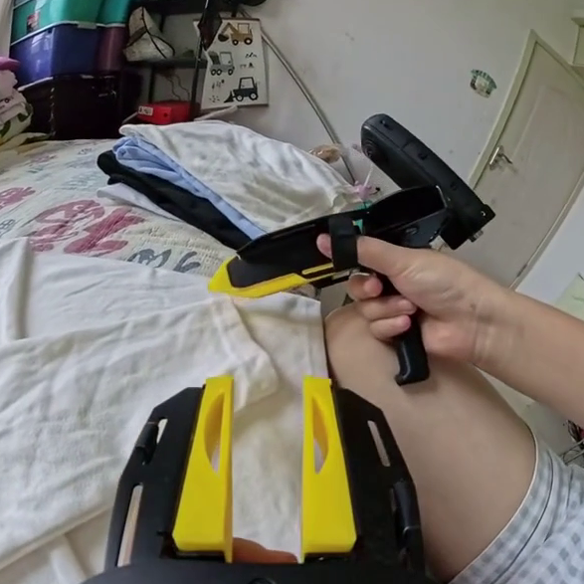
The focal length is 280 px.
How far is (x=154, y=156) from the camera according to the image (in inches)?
18.68

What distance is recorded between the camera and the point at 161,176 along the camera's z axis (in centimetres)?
47.4

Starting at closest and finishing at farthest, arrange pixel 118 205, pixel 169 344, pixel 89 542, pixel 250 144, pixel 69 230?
pixel 89 542, pixel 169 344, pixel 69 230, pixel 118 205, pixel 250 144

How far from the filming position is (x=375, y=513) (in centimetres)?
5.5

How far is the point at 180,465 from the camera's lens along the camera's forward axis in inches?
2.58

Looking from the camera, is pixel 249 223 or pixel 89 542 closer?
pixel 89 542

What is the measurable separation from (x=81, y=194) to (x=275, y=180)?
42.8 centimetres

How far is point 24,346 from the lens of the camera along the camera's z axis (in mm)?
166

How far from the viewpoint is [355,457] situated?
7.4 cm

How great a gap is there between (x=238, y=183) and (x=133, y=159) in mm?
224

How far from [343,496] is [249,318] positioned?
23.3 cm

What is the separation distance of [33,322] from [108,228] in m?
0.270

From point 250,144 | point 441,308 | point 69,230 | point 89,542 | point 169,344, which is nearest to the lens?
point 89,542

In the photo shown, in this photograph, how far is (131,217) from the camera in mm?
460

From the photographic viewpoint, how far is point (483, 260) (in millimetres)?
2480

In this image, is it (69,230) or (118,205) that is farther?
(118,205)

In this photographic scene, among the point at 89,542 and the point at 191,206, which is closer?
the point at 89,542

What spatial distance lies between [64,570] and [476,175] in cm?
288.7

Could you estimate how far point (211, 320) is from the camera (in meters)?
0.252

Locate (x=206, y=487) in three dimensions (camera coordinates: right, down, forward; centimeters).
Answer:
(-2.3, 5.1, 6.0)

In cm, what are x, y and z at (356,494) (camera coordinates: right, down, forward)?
(1.9, 5.3, 6.1)

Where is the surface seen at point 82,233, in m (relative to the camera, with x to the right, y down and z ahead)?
(-0.346, -0.123, 0.399)

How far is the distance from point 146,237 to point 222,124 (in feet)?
1.319
